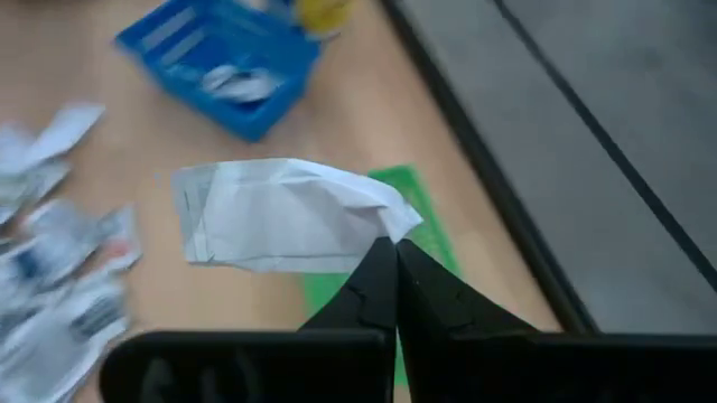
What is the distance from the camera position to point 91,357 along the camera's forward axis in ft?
0.852

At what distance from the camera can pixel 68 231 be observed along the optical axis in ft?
0.961

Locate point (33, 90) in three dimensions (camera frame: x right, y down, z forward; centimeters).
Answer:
(-31.7, -10.9, 34.8)

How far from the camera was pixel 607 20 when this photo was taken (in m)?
1.941

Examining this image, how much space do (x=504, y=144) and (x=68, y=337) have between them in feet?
5.030

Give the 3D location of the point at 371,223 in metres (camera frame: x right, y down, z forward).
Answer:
(0.004, 0.007, 0.121)

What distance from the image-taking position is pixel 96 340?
26.6 centimetres

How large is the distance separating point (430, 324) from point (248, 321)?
258 millimetres

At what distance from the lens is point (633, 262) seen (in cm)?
135.8

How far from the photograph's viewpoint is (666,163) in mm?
1564

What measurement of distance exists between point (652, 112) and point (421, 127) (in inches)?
73.46

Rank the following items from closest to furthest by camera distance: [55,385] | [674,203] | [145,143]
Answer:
[55,385] < [145,143] < [674,203]

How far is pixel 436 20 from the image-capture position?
5.846ft

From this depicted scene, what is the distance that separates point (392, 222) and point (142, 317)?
0.257 meters

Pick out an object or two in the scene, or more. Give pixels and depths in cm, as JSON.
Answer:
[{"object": "white packet", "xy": [285, 213], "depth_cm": 12.7}]

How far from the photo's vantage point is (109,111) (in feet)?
1.151

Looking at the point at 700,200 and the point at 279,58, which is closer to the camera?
the point at 279,58
